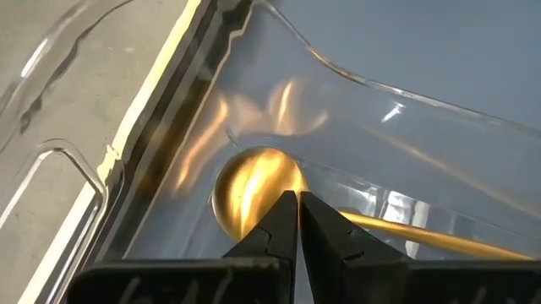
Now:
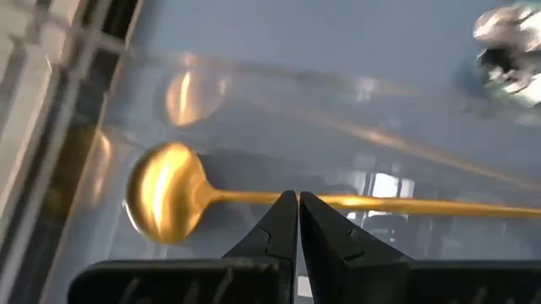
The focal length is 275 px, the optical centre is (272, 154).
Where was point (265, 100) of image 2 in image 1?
[366, 123]
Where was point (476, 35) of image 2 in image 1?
out of view
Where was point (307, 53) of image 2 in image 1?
[411, 87]
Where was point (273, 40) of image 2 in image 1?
[379, 69]
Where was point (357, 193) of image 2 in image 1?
[445, 229]
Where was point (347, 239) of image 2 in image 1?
on the gripper
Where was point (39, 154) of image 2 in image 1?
[146, 135]
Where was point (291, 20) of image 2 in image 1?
[399, 53]
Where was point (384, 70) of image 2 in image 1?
[484, 116]
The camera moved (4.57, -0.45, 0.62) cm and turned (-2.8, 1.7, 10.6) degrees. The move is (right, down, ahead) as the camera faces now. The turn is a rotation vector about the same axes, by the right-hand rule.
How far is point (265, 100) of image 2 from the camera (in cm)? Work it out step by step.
Match in image 1: (366, 123)
Lens distortion: small
Corrected for the turn = (366, 123) rotated by (2.8, -1.7, -10.6) degrees = (349, 94)
Disparity in x = 349 - 265 = 84 px
Pixels from centre = 349 - 272 = 77 px
Depth = (focal length × move right - pixels from centre × move ahead) / disparity = (275 × 4.57 - 77 × 0.62) / 84 = (1256.75 - 47.74) / 84 = 1209.01 / 84 = 14.4 cm
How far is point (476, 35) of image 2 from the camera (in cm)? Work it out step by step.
Match in image 1: out of view, so can't triangulate
Depth ≈ 14.1 cm
